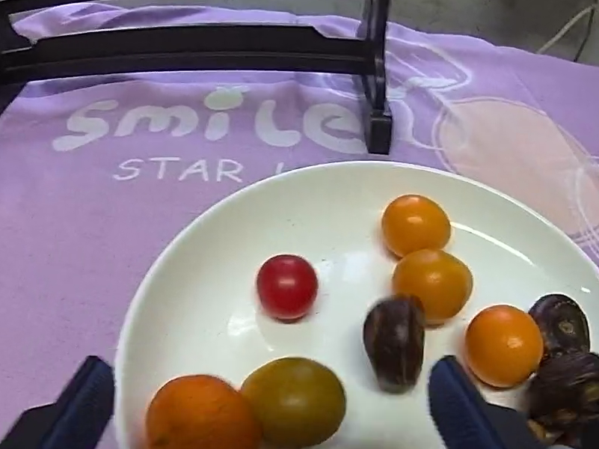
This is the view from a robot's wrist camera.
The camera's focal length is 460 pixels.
Would the red tomato @ x=286, y=281 go between two walls 1.4 centimetres apart? Return a boolean. False
How far off is the red tomato @ x=286, y=281 from whoever took this picture, in cm? 21.1 centimetres
How far are the plate @ x=195, y=319 and the red tomato @ x=286, y=281 from each other, in cm? 4.7 centimetres
